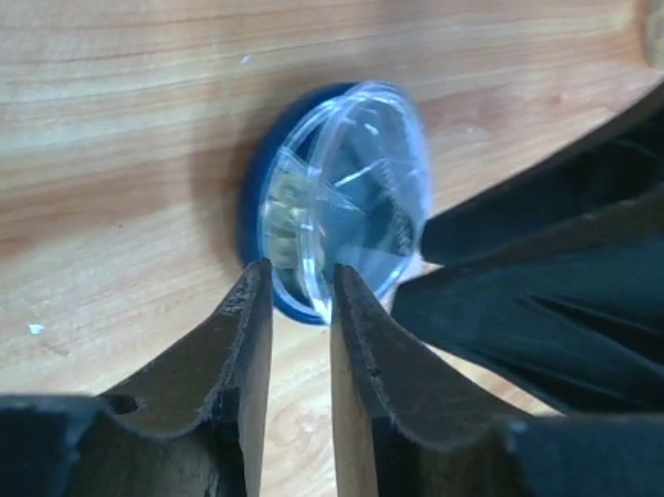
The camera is 15.4 cm above the tabletop.
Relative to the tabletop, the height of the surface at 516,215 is 5.8 cm.
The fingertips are 4.8 cm off the tabletop.
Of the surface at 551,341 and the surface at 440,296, the surface at 551,341 is higher.
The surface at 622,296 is 9.9 cm above the tabletop.
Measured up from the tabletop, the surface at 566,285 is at 8.9 cm.
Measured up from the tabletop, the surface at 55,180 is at 0.0 cm.
